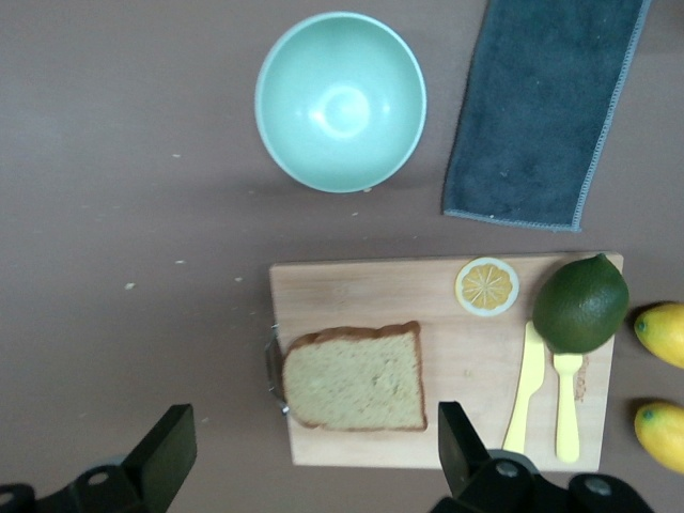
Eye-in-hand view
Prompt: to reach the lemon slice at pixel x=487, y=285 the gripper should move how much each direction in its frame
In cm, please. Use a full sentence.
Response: The move that takes the tool tip to the lemon slice at pixel x=487, y=285, in its own frame, is 14.8 cm right, 0.7 cm up and 22.7 cm forward.

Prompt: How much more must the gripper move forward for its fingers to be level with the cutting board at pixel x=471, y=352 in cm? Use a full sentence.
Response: The along-axis distance from the fingertips to the cutting board at pixel x=471, y=352 works out to 24.2 cm.

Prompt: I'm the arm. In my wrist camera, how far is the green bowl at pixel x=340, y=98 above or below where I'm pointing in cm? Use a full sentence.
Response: The vertical component of the green bowl at pixel x=340, y=98's offset from the gripper axis, in the wrist image, is 17.5 cm up.

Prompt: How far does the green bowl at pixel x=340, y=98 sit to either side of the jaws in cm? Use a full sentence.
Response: The side-to-side move that centers the gripper on the green bowl at pixel x=340, y=98 is 0.9 cm right.

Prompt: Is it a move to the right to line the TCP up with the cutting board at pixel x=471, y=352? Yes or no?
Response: Yes.

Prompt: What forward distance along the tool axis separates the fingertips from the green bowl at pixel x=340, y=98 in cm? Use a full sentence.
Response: Depth-wise, along the approach, the green bowl at pixel x=340, y=98 lies in front of the fingers by 21.9 cm.

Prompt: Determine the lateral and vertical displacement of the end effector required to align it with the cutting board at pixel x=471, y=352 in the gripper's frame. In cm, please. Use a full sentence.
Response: The in-plane displacement from the gripper axis to the cutting board at pixel x=471, y=352 amounts to 14.0 cm right and 6.3 cm down.

